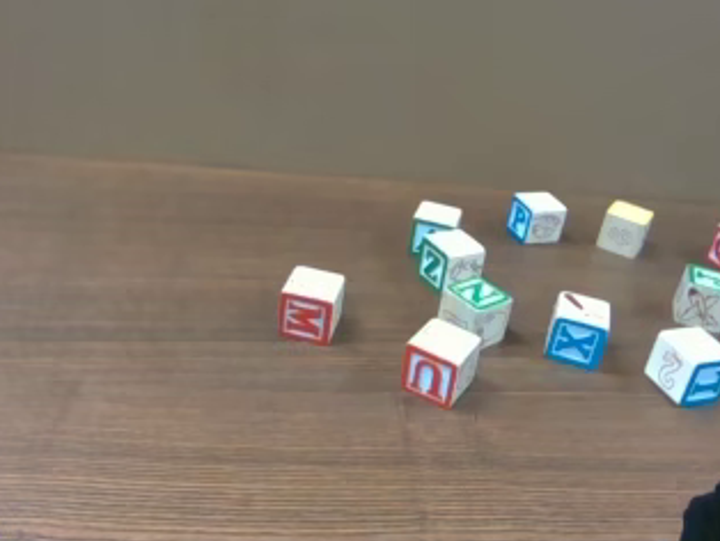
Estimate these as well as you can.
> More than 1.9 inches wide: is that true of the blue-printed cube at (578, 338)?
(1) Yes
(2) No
(2)
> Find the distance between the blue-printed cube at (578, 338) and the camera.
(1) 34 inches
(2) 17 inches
(2)
